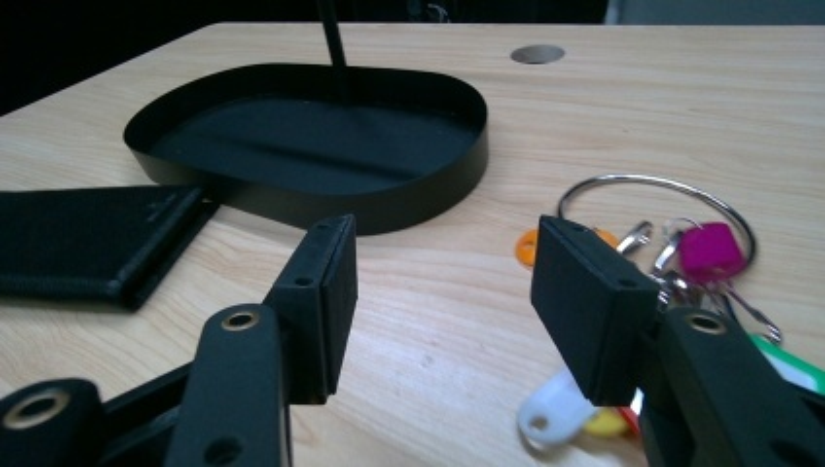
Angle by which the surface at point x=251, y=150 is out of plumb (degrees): 87
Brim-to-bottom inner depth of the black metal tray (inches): 1.1
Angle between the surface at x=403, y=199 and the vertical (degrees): 2
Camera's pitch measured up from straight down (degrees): 49
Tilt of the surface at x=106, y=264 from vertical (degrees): 89
